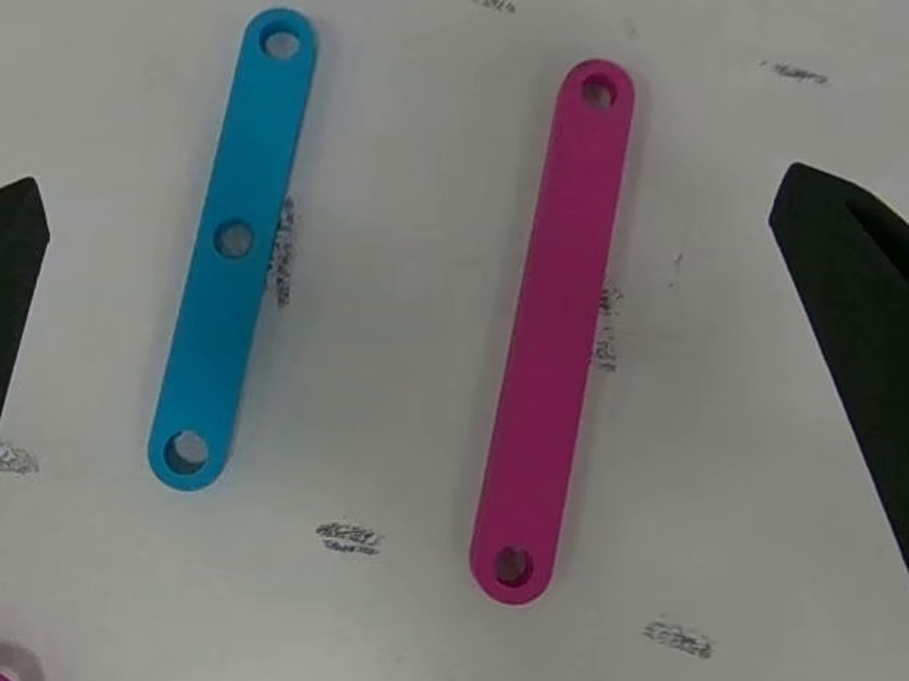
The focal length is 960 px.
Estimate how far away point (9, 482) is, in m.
0.224
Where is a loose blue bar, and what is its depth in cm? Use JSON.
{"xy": [234, 245], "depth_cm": 23.0}
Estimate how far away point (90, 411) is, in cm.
22.7
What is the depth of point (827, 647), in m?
0.212
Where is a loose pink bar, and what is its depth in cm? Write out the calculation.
Position in the image: (557, 330)
Edges: (504, 603), (605, 61)
Apparent size = √((605 - 504)² + (603 - 61)²) = 551 px
Real size ≈ 12.8 cm
Depth = focal length × real size / apparent size = 960 × 12.8 / 551 = 22.3 cm
